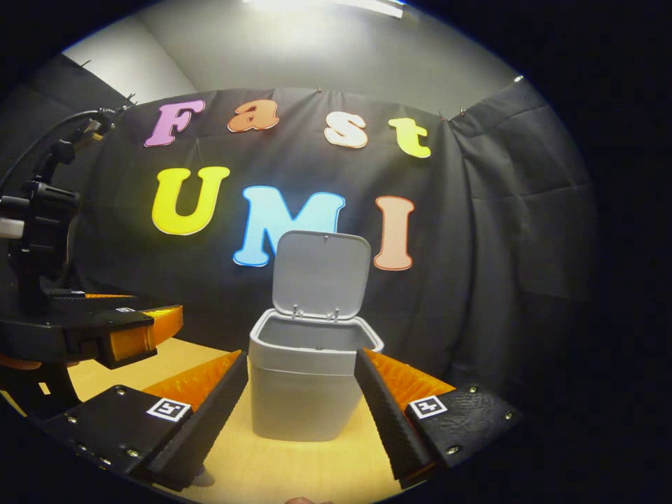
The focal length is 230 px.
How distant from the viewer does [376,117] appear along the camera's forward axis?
2.669 ft

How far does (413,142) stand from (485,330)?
931 mm

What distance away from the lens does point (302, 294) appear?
438 mm

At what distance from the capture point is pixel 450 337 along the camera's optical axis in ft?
2.63

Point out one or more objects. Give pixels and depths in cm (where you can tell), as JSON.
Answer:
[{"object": "wooden desk", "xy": [295, 469]}, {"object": "bin", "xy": [309, 381], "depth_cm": 24.9}]

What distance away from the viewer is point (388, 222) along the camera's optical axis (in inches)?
30.30

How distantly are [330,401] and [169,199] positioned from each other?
0.82 meters

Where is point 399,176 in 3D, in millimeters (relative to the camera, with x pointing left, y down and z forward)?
(-253, -329, 798)

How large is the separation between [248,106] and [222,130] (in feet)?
0.59

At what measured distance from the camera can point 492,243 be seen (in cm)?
75.5

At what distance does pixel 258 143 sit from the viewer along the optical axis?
2.295 ft

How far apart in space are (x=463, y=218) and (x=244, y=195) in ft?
2.82

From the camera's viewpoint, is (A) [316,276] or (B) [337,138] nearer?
(A) [316,276]

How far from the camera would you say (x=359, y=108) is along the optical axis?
80.3 centimetres

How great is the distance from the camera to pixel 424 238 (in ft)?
2.63

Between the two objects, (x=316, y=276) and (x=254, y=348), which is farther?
(x=316, y=276)

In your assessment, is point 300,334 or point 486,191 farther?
point 486,191

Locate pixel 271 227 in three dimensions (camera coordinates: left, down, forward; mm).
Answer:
(198, -86, 673)
